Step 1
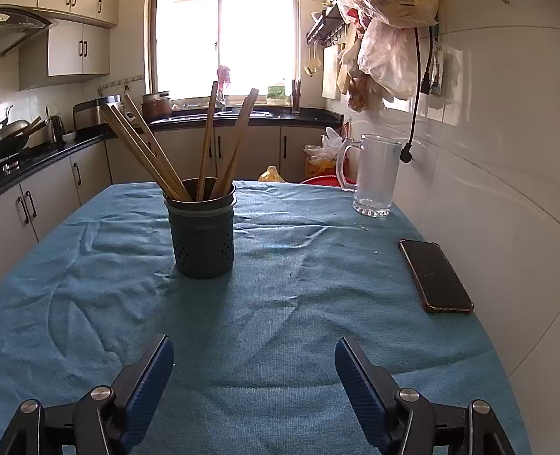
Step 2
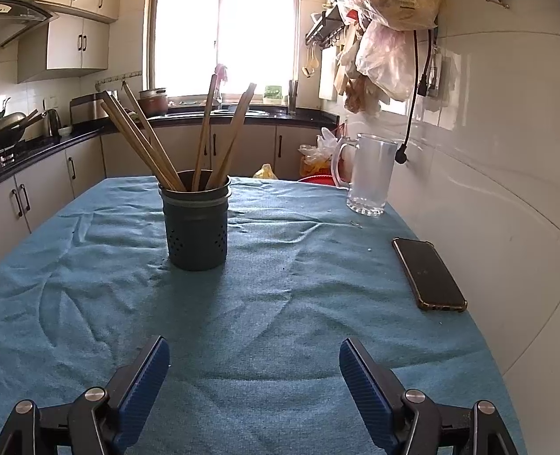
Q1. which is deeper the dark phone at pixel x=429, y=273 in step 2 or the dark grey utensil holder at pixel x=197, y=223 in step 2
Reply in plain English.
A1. The dark phone sits farther back.

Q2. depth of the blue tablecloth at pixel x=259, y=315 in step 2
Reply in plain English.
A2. About 257 millimeters from the camera.

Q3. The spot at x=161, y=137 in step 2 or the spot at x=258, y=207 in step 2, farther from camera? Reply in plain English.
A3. The spot at x=161, y=137 in step 2 is further away.

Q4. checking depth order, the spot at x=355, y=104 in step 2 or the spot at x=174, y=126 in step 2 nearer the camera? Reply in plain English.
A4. The spot at x=355, y=104 in step 2.

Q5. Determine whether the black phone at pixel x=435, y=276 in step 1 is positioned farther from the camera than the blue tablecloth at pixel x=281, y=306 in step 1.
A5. Yes.

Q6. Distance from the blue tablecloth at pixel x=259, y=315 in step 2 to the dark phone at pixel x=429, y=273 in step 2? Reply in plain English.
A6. roughly 249 millimeters

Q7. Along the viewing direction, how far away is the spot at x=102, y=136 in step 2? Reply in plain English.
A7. Its depth is about 1372 millimeters.

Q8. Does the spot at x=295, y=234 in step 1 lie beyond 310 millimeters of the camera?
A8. Yes.

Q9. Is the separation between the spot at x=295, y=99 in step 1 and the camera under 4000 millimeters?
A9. Yes.

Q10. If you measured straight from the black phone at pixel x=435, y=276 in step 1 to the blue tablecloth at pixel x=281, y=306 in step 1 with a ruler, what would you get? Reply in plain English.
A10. Around 227 millimeters, point to point.

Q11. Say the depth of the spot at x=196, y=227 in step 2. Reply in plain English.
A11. 282 millimeters.

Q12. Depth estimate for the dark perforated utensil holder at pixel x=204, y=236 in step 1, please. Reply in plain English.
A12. Around 284 millimeters.

